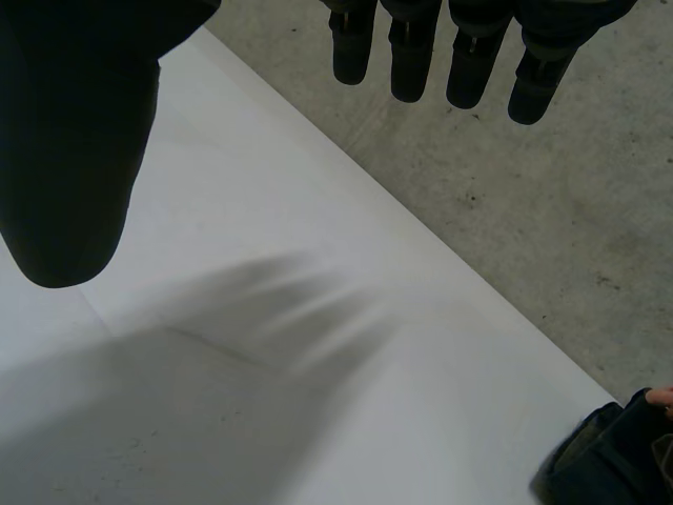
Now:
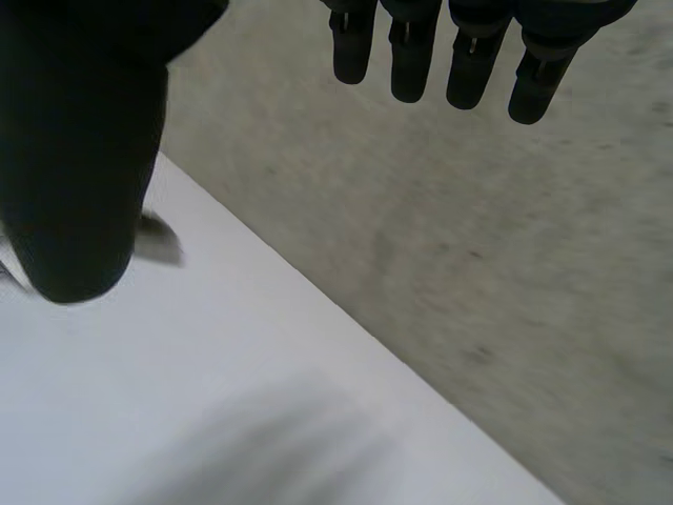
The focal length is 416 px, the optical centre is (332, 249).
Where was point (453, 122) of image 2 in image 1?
out of view
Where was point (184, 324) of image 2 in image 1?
[249, 136]
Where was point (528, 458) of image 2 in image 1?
[496, 280]
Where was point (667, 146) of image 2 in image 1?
[655, 22]
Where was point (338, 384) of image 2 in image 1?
[361, 201]
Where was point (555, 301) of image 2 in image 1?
[537, 157]
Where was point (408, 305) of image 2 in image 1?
[414, 159]
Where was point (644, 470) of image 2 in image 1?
[579, 285]
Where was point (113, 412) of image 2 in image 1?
[226, 168]
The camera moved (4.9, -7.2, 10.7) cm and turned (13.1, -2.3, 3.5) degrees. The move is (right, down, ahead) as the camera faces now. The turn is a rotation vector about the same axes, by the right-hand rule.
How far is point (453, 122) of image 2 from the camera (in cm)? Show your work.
Same point in image 1: out of view, so can't triangulate
Depth ≈ 53.9 cm
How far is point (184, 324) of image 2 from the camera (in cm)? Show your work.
Same point in image 1: (249, 136)
Lens distortion: small
Corrected for the turn = (249, 136) rotated by (-13.1, 2.3, -3.5) degrees = (265, 239)
Disparity in y = 239 - 324 = -85 px
Pixels from centre = 239 - 249 = -10 px
Depth = (focal length × move down - pixels from centre × move ahead) / disparity = (416 × (-7.2) - (-10) × 10.7) / (-85) = (-2995.2 - (-107)) / (-85) = -2888.2 / (-85) = 34.0 cm
